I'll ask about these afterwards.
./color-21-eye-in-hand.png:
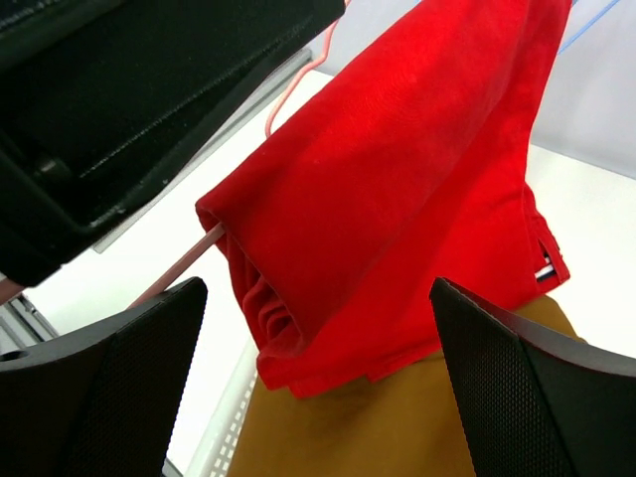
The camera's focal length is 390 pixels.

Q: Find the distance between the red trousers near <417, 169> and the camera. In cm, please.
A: 19.1 cm
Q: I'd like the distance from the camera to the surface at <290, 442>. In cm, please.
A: 29.1 cm
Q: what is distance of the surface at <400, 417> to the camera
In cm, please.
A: 27.7 cm
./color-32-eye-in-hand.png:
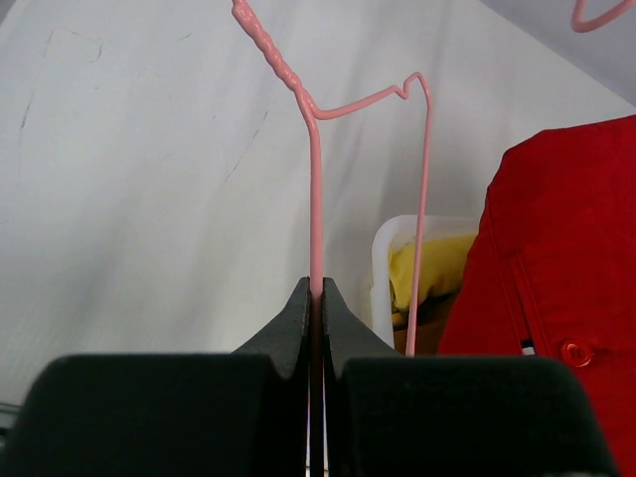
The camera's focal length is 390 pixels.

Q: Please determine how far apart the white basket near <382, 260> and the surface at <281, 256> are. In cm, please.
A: 11.8 cm
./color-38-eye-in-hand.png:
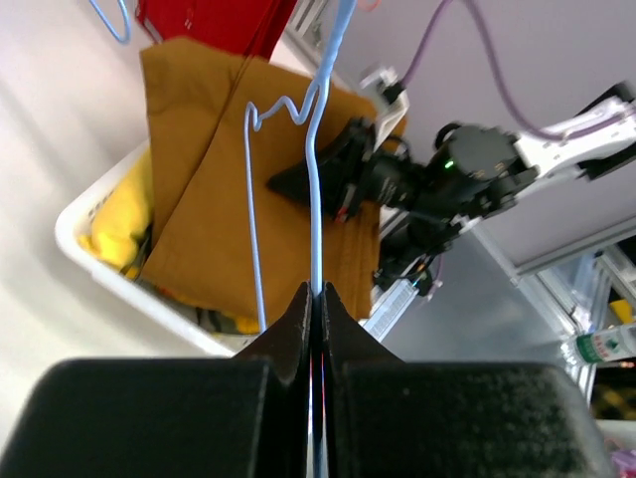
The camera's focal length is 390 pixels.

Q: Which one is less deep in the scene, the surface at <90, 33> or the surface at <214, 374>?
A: The surface at <214, 374>
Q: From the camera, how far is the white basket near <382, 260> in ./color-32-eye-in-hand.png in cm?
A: 31.5 cm
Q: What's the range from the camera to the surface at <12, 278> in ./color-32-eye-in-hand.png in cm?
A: 30.6 cm
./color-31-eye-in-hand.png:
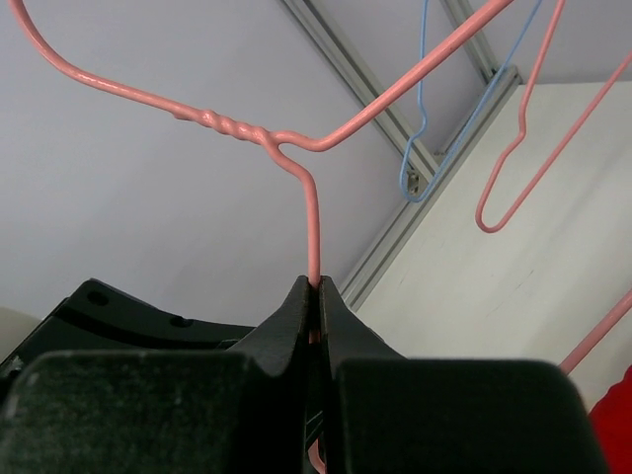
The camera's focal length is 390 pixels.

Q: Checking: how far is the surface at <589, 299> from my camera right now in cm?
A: 48.0 cm
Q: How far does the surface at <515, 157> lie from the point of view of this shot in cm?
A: 69.5 cm
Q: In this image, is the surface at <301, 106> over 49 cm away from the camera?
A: Yes
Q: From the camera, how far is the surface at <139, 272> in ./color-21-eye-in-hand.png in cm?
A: 58.6 cm
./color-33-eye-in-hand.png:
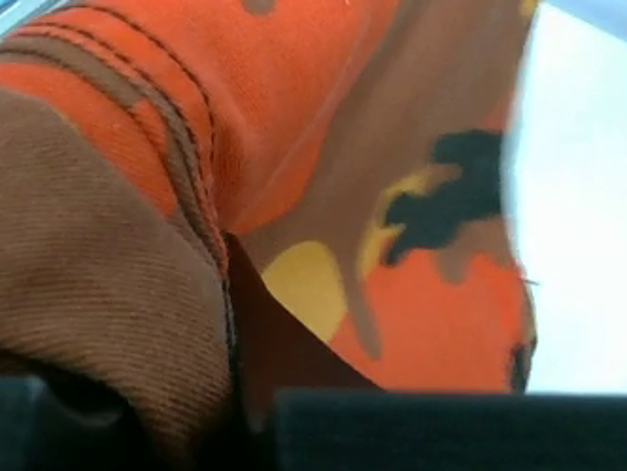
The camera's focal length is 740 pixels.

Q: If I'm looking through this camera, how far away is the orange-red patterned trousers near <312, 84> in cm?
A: 12.7 cm
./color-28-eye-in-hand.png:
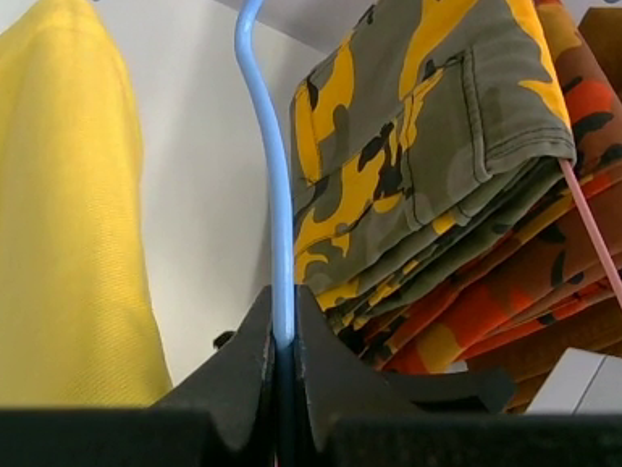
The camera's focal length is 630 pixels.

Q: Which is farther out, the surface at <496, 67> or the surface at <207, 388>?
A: The surface at <496, 67>
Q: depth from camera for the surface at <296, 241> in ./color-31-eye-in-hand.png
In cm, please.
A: 72.5 cm
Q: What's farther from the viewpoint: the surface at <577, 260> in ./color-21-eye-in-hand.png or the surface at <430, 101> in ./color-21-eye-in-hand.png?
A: The surface at <577, 260> in ./color-21-eye-in-hand.png
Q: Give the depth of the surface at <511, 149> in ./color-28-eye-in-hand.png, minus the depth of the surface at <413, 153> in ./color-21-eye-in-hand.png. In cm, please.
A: 14.2 cm
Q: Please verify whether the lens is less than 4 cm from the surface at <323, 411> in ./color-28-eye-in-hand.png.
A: No
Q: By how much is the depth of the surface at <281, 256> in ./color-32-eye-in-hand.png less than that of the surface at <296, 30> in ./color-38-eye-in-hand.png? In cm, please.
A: 44.9 cm
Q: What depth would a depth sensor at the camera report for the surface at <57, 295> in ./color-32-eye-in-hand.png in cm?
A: 31.4 cm
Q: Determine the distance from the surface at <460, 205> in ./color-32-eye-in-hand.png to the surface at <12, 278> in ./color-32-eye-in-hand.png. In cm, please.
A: 47.4 cm
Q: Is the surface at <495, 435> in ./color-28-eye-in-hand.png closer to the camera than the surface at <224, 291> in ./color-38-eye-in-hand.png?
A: Yes
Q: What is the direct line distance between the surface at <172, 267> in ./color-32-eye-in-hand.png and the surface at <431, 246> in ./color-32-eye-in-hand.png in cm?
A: 23.4 cm
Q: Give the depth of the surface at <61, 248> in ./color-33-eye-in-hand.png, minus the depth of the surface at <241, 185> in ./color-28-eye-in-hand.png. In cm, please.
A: -52.7 cm
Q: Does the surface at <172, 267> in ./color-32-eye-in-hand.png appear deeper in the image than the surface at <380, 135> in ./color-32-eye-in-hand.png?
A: No
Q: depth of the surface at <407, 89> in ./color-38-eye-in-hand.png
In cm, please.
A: 89.7 cm
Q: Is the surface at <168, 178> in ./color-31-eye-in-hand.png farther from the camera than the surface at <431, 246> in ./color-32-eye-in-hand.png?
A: Yes
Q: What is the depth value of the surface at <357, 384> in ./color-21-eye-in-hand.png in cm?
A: 30.3 cm
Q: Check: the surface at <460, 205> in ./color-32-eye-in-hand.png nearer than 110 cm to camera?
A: Yes
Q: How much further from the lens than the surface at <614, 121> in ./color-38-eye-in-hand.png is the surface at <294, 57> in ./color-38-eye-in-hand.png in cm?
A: 38.2 cm
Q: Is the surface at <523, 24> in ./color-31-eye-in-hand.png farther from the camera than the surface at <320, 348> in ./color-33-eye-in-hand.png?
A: Yes
